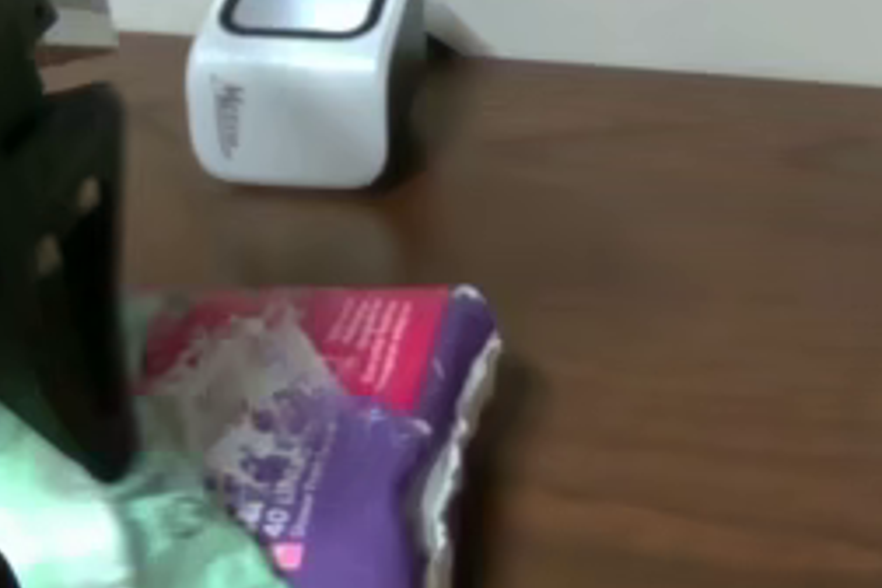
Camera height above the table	243 mm
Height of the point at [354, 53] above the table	62 mm
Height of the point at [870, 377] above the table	0 mm
